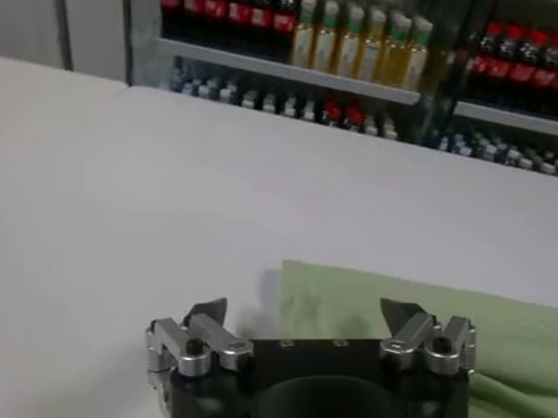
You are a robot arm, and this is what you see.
[request] The point at [143, 83] — depth?
[reply] around 125.8 centimeters
[request] How far back from the lens is the point at [169, 60]?
[reply] around 147.9 centimeters
[request] Which of these is closer to the viewer: the point at [117, 152] or the point at [469, 59]?
[reply] the point at [117, 152]
[request] Guess how far the point at [489, 203] is from the lens.
[reply] around 45.8 centimeters
[request] I want to know how far the point at [372, 148] is from the camera.
[reply] around 54.1 centimeters
[request] What's the range from the camera to the point at [32, 386]?
[reply] around 19.6 centimeters
[request] Say how far the point at [169, 60] is from the point at [143, 83].
[reply] around 27.4 centimeters
